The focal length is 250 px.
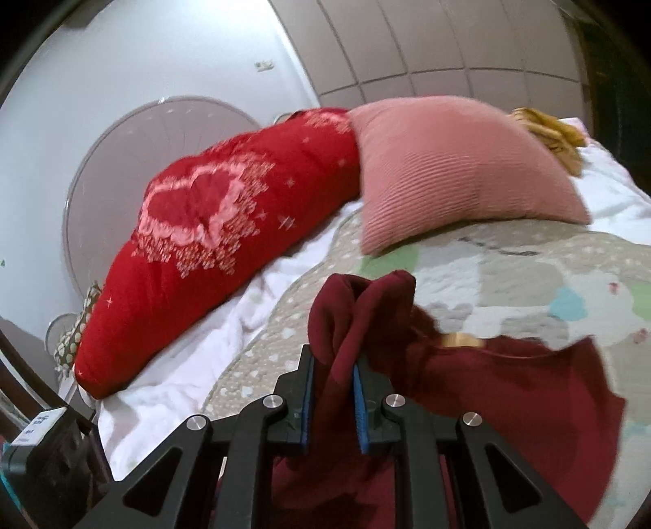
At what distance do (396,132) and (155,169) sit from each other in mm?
1219

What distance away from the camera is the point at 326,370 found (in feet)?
0.326

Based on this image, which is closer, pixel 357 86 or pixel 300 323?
pixel 300 323

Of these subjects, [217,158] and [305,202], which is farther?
[217,158]

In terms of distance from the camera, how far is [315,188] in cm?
44.7

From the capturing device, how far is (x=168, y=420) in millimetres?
278

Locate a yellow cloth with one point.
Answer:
[549, 134]

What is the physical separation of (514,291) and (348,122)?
512 mm

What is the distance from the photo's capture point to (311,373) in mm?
92

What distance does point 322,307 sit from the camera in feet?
0.360

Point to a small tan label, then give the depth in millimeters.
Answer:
(462, 339), 216 millimeters

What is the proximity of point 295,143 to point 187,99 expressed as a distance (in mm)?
1126

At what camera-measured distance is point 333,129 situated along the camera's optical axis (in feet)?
1.614

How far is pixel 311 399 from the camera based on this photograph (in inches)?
3.17

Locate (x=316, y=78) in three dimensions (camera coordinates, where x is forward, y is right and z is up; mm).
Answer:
(1517, -87, 1706)

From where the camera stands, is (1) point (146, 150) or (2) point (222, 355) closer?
(2) point (222, 355)

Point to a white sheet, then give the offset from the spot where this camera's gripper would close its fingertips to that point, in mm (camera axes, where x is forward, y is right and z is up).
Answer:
(195, 366), offset (222, -214, -91)

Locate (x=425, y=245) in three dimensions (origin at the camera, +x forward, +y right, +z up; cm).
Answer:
(32.5, 13.6, 5.9)

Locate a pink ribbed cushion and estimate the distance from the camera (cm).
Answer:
(459, 179), 26.9 cm

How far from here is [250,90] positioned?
4.057 ft

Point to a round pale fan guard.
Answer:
[122,162]

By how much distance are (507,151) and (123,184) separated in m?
1.412
